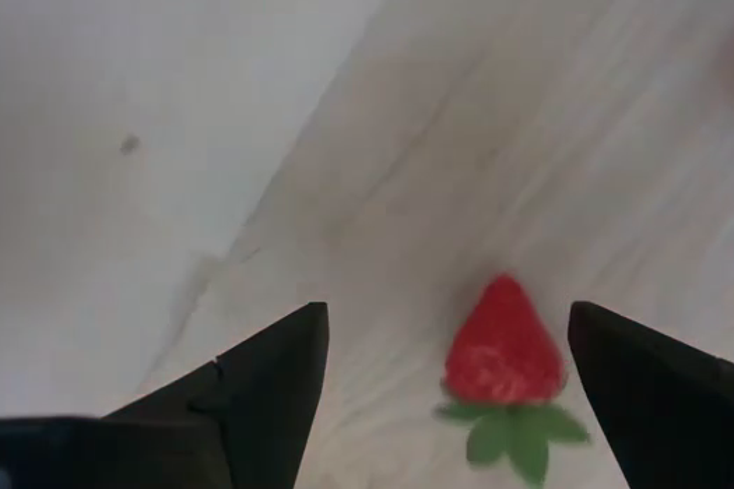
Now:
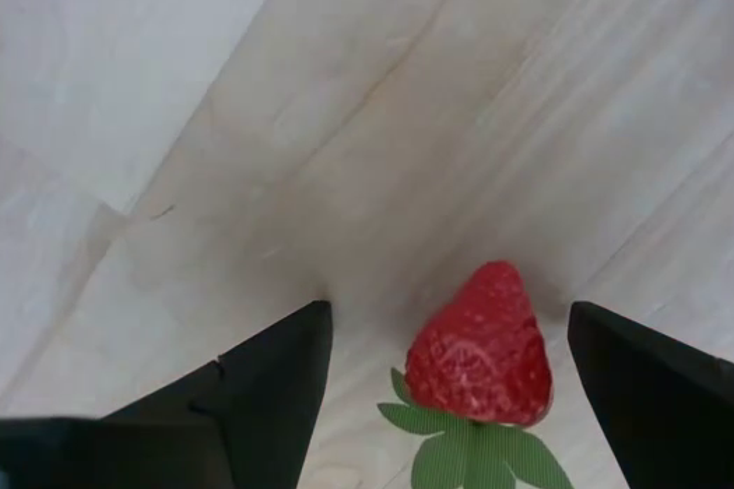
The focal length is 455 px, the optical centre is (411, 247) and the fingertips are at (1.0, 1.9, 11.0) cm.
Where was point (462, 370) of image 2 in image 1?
[484, 369]
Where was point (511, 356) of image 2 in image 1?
[520, 352]
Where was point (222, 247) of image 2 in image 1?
[293, 280]
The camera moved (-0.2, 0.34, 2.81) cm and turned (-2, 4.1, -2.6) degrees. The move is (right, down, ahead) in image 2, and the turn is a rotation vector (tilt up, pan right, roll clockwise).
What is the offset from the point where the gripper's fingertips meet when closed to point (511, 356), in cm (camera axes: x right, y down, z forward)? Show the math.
Same point in image 1: (520, 352)
Lens distortion: small
Without the rotation = (520, 352) rotated by (2, -4.1, 2.6) degrees = (481, 338)
Parallax in x = 481 - 511 = -30 px
Pixels from centre = 481 - 411 = 70 px
Depth = (focal length * move right - pixels from centre * move ahead) / parallax = (455 * (-0.2) - 70 * 2.81) / (-30) = (-91 - 196.7) / (-30) = -287.7 / (-30) = 9.6 cm
Right of the camera = (x - centre x) * depth / focal length = (511 - 411) * 9.6 / 455 = 2.1 cm
Down from the camera = (y - centre y) * depth / focal length = (356 - 247) * 9.6 / 455 = 2.3 cm
Offset = (right, down, depth) - fingertips = (2.1, 2.3, 9.6) - (1.0, 1.9, 11.0) = (1.1, 0.4, -1.4) cm
Would the fingertips close on that exact spot? yes
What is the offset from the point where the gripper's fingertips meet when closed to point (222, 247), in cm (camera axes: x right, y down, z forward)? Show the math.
Same point in image 1: (293, 280)
Lens distortion: small
Without the rotation = (293, 280) rotated by (2, -4.1, 2.6) degrees = (257, 258)
Parallax in x = 257 - 222 = 35 px
Pixels from centre = 257 - 411 = -154 px
Depth = (focal length * move right - pixels from centre * move ahead) / parallax = (455 * (-0.2) - (-154) * 2.81) / 35 = (-91 - (-432.74)) / 35 = 341.74 / 35 = 9.8 cm
Right of the camera = (x - centre x) * depth / focal length = (222 - 411) * 9.8 / 455 = -4.1 cm
Down from the camera = (y - centre y) * depth / focal length = (247 - 247) * 9.8 / 455 = 0.0 cm
Offset = (right, down, depth) - fingertips = (-4.1, 0.0, 9.8) - (1.0, 1.9, 11.0) = (-5.1, -1.9, -1.2) cm
Would the fingertips close on that exact spot? no
